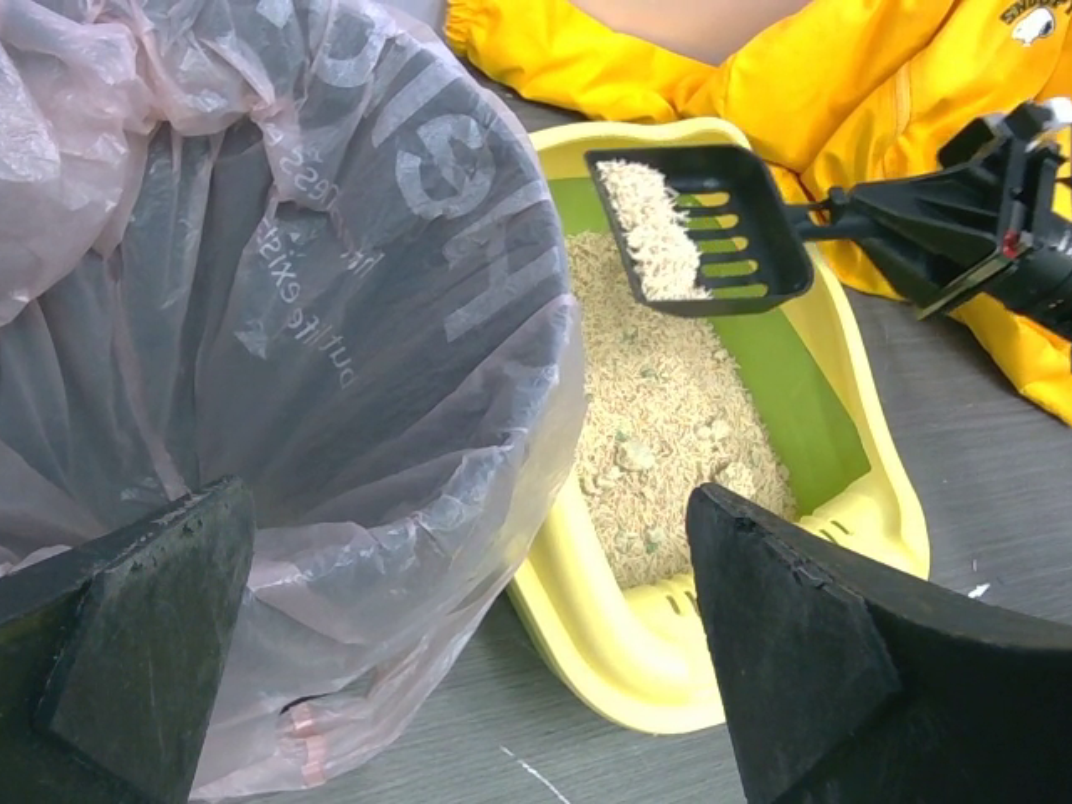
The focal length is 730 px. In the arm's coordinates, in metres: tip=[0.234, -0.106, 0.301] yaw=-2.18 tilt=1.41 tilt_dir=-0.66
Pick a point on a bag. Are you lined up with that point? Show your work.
Bag: at (168, 247)
Where the gripper would land if lowered vertically: (435, 541)
Offset right in the picture ≈ -0.096 m
Offset up in the picture ≈ 0.146 m
Picture right, in the arm's axes = (cos(yaw), sin(yaw)) = (cos(-2.18), sin(-2.18)) = (-0.572, -0.820)
Picture up, in the arm's axes = (-sin(yaw), cos(yaw)) = (0.820, -0.572)
Move = offset right × picture right + offset up × picture up = -0.096 × (-0.572, -0.820) + 0.146 × (0.820, -0.572) = (0.175, -0.005) m
Target = tip + move = (0.234, -0.106) + (0.175, -0.005) = (0.409, -0.111) m
Distance to move = √(0.175² + (-0.005)²) = 0.175 m
Lined up (within 0.02 m)? 0.175 ≥ 0.02, so no
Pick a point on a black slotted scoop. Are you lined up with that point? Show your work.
Black slotted scoop: at (754, 272)
Where the gripper would land if lowered vertically: (435, 541)
Offset right in the picture ≈ 0.193 m
Offset up in the picture ≈ 0.202 m
Picture right, in the arm's axes = (cos(yaw), sin(yaw)) = (cos(-2.18), sin(-2.18)) = (-0.572, -0.820)
Picture up, in the arm's axes = (-sin(yaw), cos(yaw)) = (0.820, -0.572)
Move = offset right × picture right + offset up × picture up = 0.193 × (-0.572, -0.820) + 0.202 × (0.820, -0.572) = (0.055, -0.274) m
Target = tip + move = (0.234, -0.106) + (0.055, -0.274) = (0.289, -0.380) m
Distance to move = √(0.055² + (-0.274)²) = 0.279 m
Lined up (within 0.02 m)? 0.279 ≥ 0.02, so no
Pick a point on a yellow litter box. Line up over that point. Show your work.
Yellow litter box: at (620, 640)
Where the gripper would land if lowered vertically: (435, 541)
Offset right in the picture ≈ 0.127 m
Offset up in the picture ≈ 0.018 m, ignoring height (the point only appears below the landing spot because of the viewpoint)
Picture right, in the arm's axes = (cos(yaw), sin(yaw)) = (cos(-2.18), sin(-2.18)) = (-0.572, -0.820)
Picture up, in the arm's axes = (-sin(yaw), cos(yaw)) = (0.820, -0.572)
Move = offset right × picture right + offset up × picture up = 0.127 × (-0.572, -0.820) + 0.018 × (0.820, -0.572) = (-0.058, -0.114) m
Target = tip + move = (0.234, -0.106) + (-0.058, -0.114) = (0.176, -0.220) m
Distance to move = √((-0.058)² + (-0.114)²) = 0.128 m
Lined up already (within 0.02 m)? 0.128 ≥ 0.02, so no
